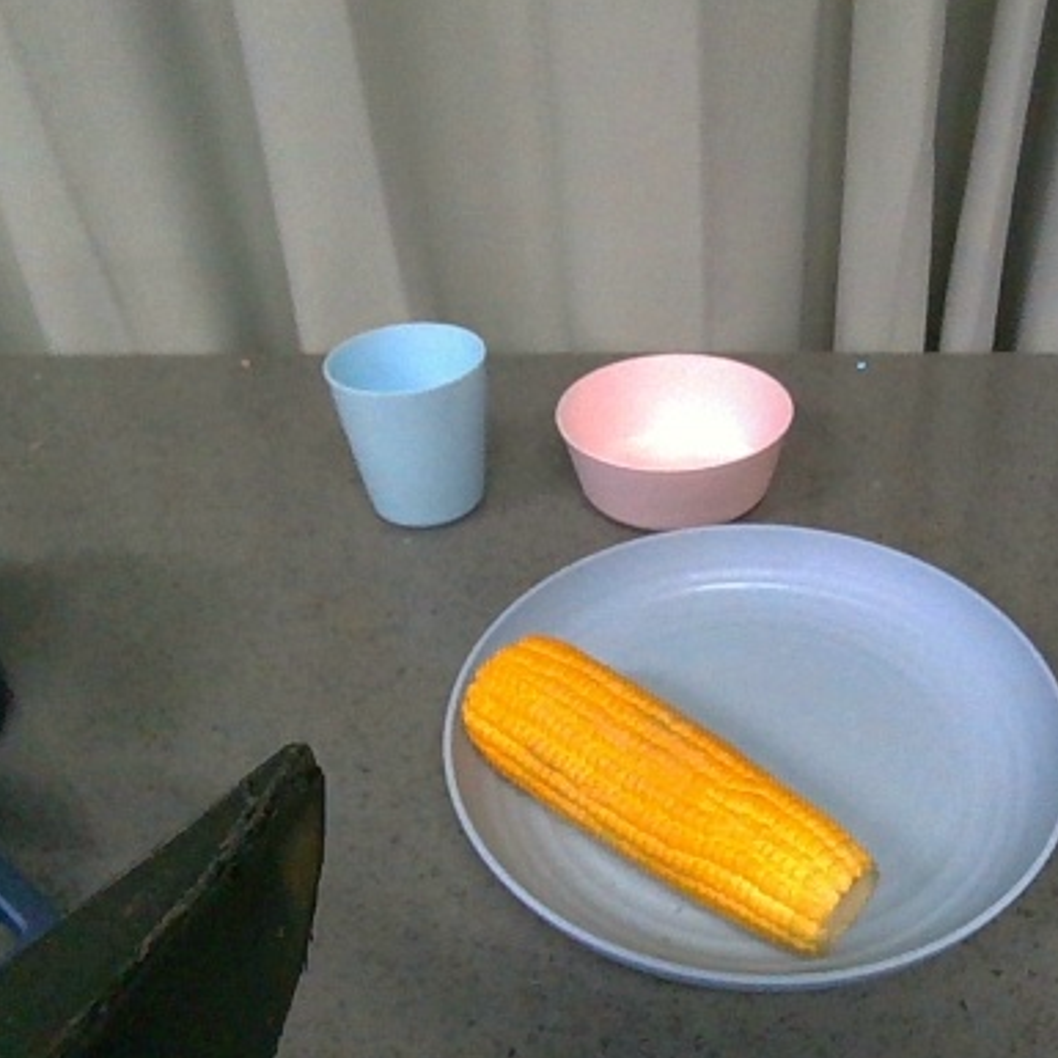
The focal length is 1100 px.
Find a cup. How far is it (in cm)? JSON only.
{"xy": [435, 413], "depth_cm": 51.8}
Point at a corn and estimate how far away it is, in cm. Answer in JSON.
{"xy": [622, 765], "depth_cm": 36.3}
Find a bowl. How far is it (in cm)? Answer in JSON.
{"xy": [671, 435], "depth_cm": 61.4}
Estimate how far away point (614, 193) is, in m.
0.665
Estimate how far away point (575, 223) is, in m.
0.685
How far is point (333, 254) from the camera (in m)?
0.693
